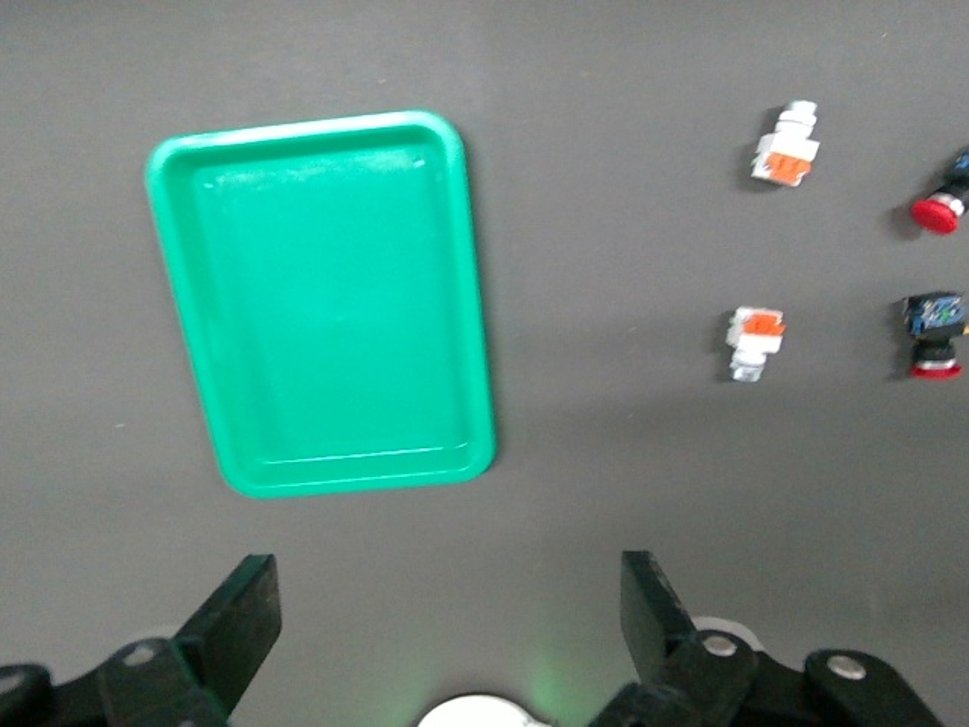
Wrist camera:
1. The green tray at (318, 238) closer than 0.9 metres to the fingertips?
yes
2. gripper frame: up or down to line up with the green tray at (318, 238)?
up
